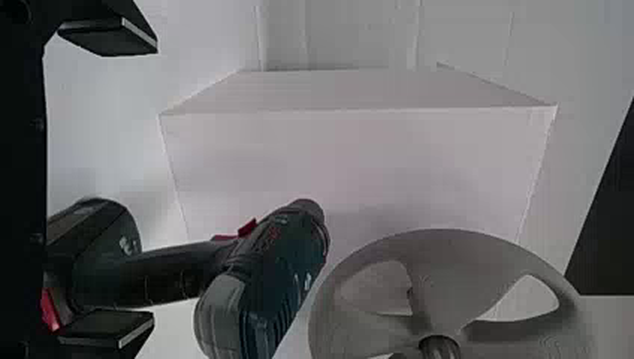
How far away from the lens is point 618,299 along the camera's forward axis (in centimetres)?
124.3

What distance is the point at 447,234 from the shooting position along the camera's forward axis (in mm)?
301

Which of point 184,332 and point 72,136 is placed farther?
point 184,332

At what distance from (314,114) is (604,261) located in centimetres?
136.3

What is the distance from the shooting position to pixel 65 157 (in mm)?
222

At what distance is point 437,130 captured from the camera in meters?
0.330

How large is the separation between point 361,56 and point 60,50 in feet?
2.438

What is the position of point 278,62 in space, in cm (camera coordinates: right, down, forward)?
(-10.0, -32.1, 86.3)

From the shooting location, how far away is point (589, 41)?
813mm

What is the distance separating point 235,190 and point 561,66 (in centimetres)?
92.8

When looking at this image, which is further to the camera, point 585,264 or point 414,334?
point 585,264

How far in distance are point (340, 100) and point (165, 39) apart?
0.205 meters

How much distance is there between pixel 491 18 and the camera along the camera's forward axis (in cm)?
80.5

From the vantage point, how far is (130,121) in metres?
0.294

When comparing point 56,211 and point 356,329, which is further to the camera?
point 356,329

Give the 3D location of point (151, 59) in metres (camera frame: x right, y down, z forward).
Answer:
(-0.168, -0.126, 0.328)

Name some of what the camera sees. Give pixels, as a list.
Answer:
- chuck (307, 207)

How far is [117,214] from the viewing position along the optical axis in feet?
0.790
